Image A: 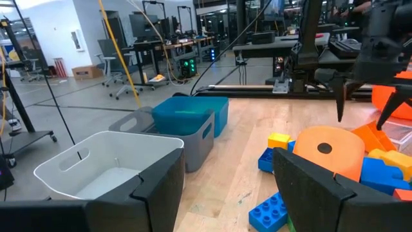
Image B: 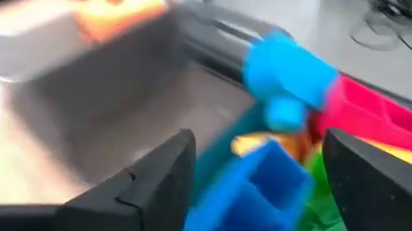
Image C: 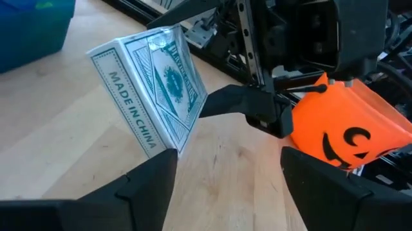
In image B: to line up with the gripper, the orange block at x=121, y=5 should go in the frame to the right.
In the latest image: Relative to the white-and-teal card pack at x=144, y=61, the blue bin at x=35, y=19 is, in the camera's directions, 0.13 m left, 0.07 m up and 0.10 m forward.
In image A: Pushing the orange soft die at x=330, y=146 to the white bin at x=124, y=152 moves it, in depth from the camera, farther
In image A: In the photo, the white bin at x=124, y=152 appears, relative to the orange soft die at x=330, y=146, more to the left.
